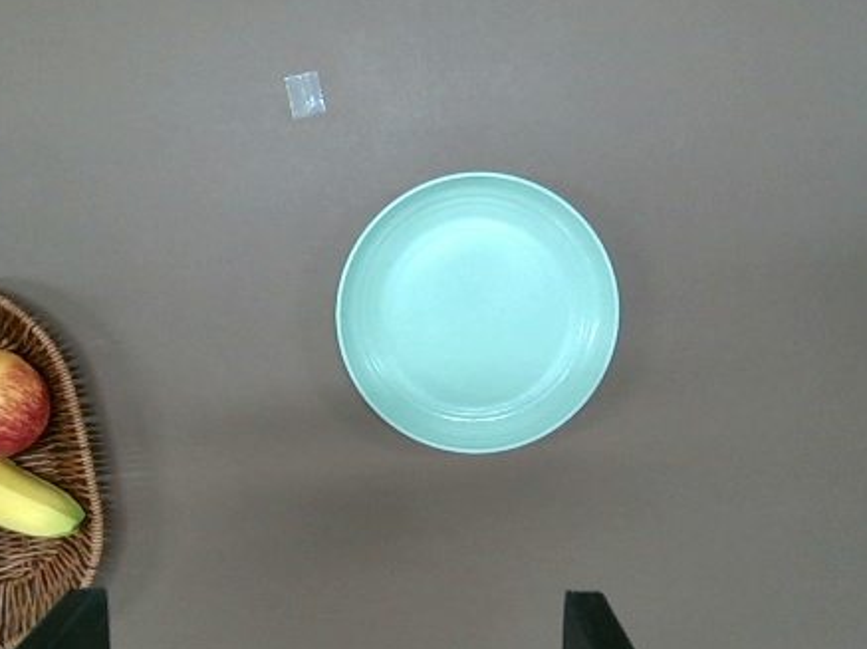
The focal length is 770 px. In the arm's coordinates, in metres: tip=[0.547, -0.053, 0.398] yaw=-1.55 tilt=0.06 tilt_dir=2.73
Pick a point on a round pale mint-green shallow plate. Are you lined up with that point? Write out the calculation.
Round pale mint-green shallow plate: at (481, 292)
Spot straight below the gripper: (387, 322)
Error right in the picture ≈ 0.067 m
Error up in the picture ≈ 0.021 m
Picture right, in the arm's axes = (cos(yaw), sin(yaw)) = (cos(-1.55), sin(-1.55)) = (0.021, -1.000)
Picture up, in the arm's axes = (-sin(yaw), cos(yaw)) = (1.000, 0.021)
Move = error right · picture right + error up · picture up = 0.067 · (0.021, -1.000) + 0.021 · (1.000, 0.021) = (0.022, -0.067) m
Goal = tip + move = (0.547, -0.053) + (0.022, -0.067) = (0.569, -0.120) m
Distance to move = √(0.022² + (-0.067)²) = 0.071 m
Lined up (within 0.02 m)? 0.071 ≥ 0.02, so no
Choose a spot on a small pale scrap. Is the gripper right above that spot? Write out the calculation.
Small pale scrap: at (304, 88)
Spot straight below the gripper: (387, 322)
Error right in the picture ≈ -0.057 m
Error up in the picture ≈ 0.167 m
Picture right, in the arm's axes = (cos(yaw), sin(yaw)) = (cos(-1.55), sin(-1.55)) = (0.021, -1.000)
Picture up, in the arm's axes = (-sin(yaw), cos(yaw)) = (1.000, 0.021)
Move = error right · picture right + error up · picture up = -0.057 · (0.021, -1.000) + 0.167 · (1.000, 0.021) = (0.166, 0.061) m
Goal = tip + move = (0.547, -0.053) + (0.166, 0.061) = (0.713, 0.008) m
Distance to move = √(0.166² + 0.061²) = 0.177 m
Lined up (within 0.02 m)? 0.177 ≥ 0.02, so no
